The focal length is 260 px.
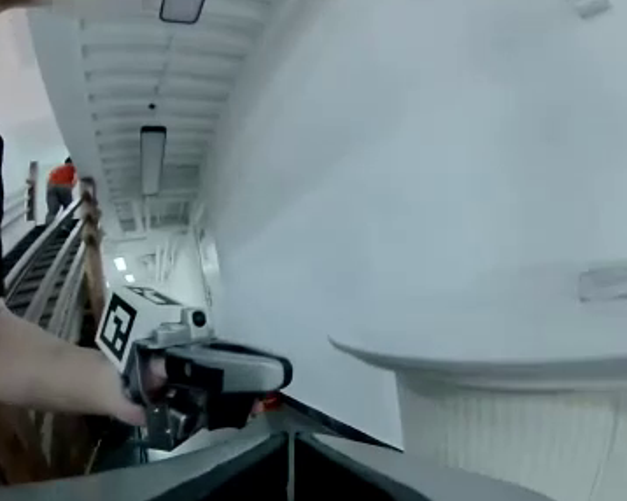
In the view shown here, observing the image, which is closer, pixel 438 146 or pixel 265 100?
pixel 438 146

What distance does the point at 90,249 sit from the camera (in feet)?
6.800

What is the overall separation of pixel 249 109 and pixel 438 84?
4.768 ft

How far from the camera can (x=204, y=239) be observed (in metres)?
3.356

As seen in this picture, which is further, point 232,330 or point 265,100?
point 232,330

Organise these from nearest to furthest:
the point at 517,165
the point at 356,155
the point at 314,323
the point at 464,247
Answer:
the point at 517,165, the point at 464,247, the point at 356,155, the point at 314,323

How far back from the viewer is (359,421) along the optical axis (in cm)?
112.4

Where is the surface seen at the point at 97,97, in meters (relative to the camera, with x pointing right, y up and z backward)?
(-1.634, 1.300, -1.644)

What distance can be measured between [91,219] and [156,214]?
165.6 centimetres

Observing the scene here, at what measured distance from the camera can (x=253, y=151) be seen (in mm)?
1832

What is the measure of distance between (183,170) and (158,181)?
0.661m

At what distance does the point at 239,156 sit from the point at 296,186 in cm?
91.9

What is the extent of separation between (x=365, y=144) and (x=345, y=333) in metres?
0.801

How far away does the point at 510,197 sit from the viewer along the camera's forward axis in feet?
1.967

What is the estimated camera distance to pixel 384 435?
989 millimetres

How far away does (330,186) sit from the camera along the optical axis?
1.193 metres

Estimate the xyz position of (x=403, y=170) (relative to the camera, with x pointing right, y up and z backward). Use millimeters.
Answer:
(296, 269, -871)

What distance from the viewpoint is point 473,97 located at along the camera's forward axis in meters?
0.650

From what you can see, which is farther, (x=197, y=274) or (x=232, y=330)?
(x=197, y=274)

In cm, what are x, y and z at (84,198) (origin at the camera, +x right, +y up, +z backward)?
(-219.9, 61.8, -212.4)

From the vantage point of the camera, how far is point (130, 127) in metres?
2.128

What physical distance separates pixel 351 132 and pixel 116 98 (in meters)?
1.999

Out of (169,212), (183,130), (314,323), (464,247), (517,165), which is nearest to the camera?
(517,165)
